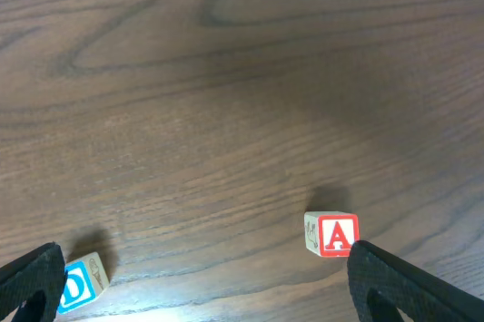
With the gripper opened to 2 cm, will the block seen at (332,229) fit between the fingers? Write 1 for yes and 0 for no. 0
What's the length of the vector from the block seen at (332,229) to the cube seen at (88,282)? 18.1 cm
